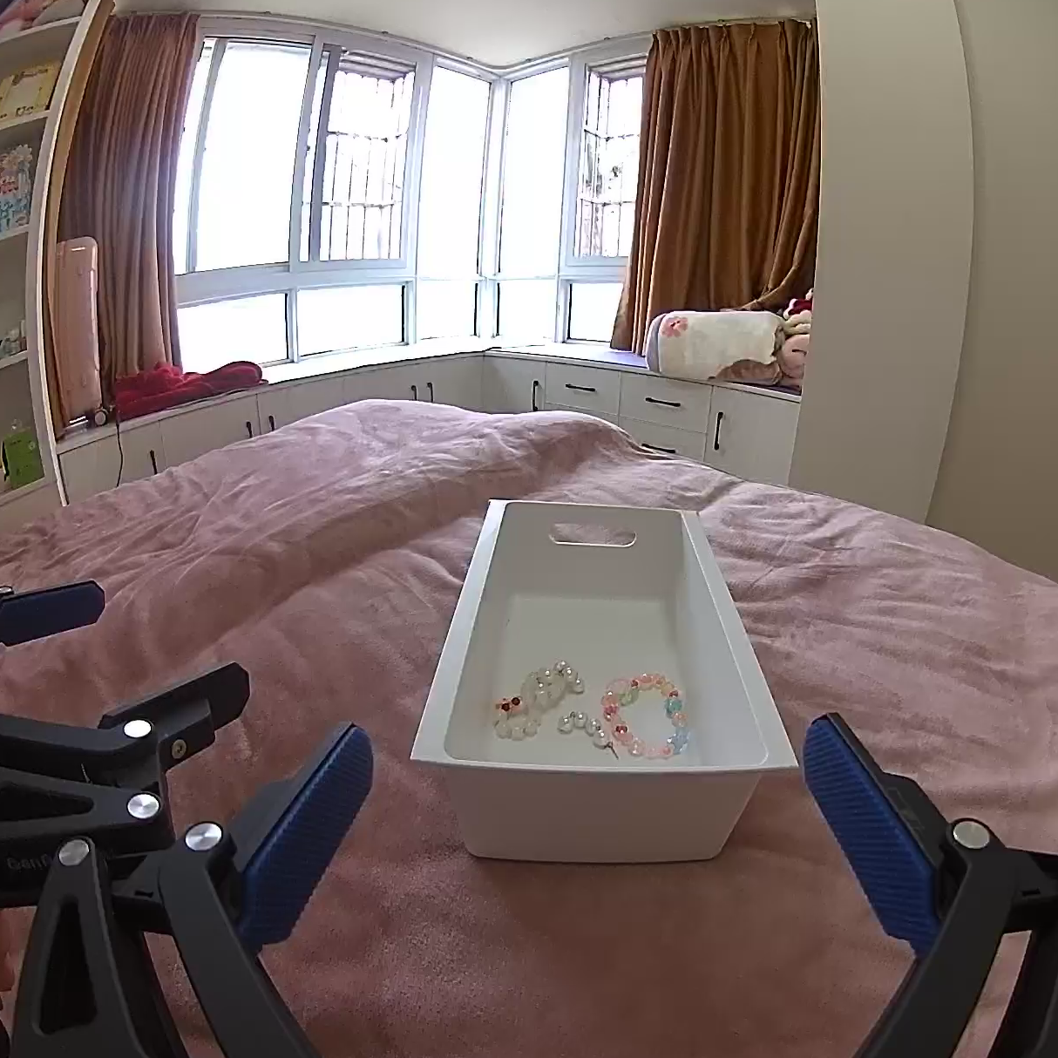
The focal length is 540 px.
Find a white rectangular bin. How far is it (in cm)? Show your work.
Position in the image: (451, 685)
Endpoints: (434, 676), (768, 692)
Size in pixels = sqrt((768 - 434)^2 + (692 - 676)^2) = 334 px
Actual size ≈ 18.2 cm
Distance from the camera = focal length * actual size / size in pixels = 540 * 18.2 / 334 = 29.4 cm
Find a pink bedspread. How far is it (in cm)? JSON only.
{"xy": [939, 649], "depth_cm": 44.0}
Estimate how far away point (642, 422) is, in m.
1.877
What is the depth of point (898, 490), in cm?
114.8
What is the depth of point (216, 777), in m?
0.282
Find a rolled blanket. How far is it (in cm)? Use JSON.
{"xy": [712, 345], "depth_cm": 158.4}
